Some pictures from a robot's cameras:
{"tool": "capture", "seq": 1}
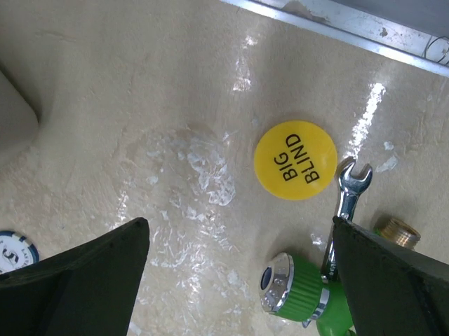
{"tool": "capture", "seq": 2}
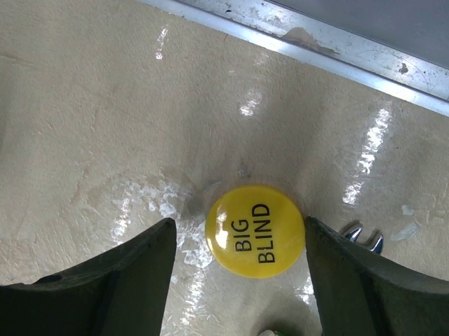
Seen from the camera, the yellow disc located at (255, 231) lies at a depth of 5.7 inches.
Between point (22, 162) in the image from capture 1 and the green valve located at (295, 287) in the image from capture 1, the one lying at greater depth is point (22, 162) in the image from capture 1.
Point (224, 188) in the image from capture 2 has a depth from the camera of 6.0 inches.
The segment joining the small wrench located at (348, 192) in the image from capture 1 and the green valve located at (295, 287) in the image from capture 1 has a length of 2.6 inches.
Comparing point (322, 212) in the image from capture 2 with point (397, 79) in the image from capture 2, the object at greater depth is point (322, 212) in the image from capture 2.
